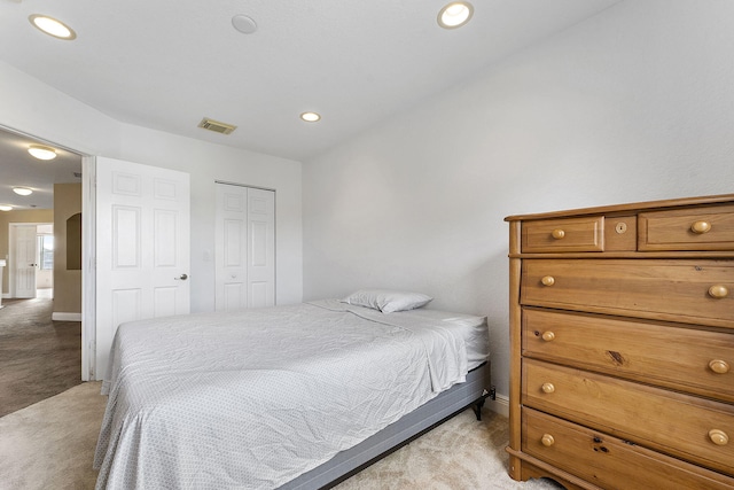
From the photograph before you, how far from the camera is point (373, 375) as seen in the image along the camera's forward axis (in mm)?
1453

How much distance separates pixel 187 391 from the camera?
1030 millimetres

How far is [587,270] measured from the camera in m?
1.35

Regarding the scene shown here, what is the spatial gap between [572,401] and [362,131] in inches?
117

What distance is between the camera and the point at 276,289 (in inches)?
168

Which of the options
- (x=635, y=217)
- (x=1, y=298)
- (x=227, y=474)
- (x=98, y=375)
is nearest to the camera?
(x=227, y=474)

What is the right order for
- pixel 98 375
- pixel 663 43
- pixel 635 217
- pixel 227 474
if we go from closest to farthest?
1. pixel 227 474
2. pixel 635 217
3. pixel 663 43
4. pixel 98 375

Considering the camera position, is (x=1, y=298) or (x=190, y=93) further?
(x=1, y=298)

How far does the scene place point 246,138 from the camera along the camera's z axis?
3596mm

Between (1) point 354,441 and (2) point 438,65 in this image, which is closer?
(1) point 354,441

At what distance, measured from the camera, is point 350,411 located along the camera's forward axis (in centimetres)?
135

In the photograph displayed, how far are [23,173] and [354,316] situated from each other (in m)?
6.36

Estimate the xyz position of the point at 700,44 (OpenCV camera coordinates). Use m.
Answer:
(1.62, -0.97, 1.49)

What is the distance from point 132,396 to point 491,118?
2.58m

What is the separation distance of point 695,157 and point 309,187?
3736 millimetres

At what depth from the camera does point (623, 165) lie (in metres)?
1.71

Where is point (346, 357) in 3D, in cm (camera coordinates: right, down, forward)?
(-9, 52, 142)

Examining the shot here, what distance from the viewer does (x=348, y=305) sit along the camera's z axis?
2.76 metres

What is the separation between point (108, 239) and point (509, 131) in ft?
11.9

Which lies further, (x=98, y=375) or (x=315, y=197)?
(x=315, y=197)

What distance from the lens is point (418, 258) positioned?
2.81m

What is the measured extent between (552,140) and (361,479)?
7.43ft

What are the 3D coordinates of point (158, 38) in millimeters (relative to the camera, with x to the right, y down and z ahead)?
(-1324, -1314, 1958)
